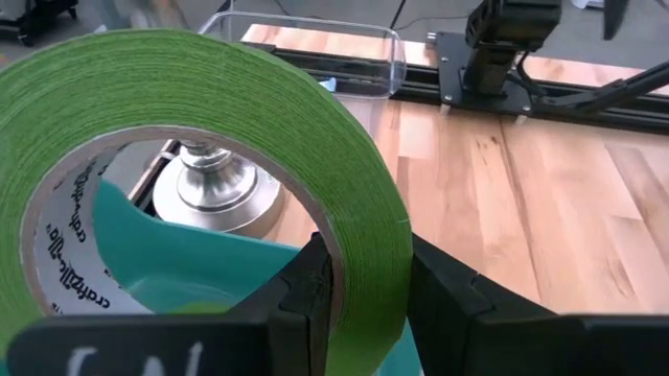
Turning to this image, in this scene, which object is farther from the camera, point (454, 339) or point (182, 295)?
point (182, 295)

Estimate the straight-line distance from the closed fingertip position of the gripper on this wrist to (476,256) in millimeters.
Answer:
265

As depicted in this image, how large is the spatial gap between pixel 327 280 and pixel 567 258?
13.77 inches

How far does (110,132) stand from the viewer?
77mm

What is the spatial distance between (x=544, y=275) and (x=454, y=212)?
10.3cm

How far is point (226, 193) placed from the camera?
0.315 metres

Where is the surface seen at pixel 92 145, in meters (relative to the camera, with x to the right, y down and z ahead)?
(-0.057, -0.011, 0.078)

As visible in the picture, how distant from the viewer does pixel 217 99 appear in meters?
0.076

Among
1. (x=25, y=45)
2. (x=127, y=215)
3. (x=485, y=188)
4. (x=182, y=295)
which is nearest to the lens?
(x=127, y=215)

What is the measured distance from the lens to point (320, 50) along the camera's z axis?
577 millimetres

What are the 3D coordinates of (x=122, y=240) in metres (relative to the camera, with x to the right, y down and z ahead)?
(-0.171, 0.039, 0.268)

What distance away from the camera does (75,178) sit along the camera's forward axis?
9.1 cm

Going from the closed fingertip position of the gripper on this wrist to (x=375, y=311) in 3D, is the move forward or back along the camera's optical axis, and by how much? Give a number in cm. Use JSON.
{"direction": "back", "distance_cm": 1.8}

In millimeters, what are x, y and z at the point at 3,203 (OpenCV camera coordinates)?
(-80, 3, 80)

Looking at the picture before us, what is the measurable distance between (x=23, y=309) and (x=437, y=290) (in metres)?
0.109

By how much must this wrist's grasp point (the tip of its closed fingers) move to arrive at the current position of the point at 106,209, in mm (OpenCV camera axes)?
(-181, -6, 138)

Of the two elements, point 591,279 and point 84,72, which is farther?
point 591,279

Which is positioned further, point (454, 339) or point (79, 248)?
point (79, 248)

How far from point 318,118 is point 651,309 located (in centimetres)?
39.3

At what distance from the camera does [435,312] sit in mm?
77

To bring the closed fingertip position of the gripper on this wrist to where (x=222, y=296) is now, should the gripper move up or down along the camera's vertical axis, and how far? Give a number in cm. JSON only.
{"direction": "down", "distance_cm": 7.3}

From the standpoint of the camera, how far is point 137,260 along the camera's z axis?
11.21 inches

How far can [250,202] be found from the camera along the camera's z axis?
32.2 centimetres

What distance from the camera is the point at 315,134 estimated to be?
0.258 ft

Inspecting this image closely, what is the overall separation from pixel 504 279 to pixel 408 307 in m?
0.271

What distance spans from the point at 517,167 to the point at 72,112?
0.447 m

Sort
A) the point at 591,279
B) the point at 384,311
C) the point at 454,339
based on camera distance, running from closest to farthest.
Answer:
the point at 454,339
the point at 384,311
the point at 591,279
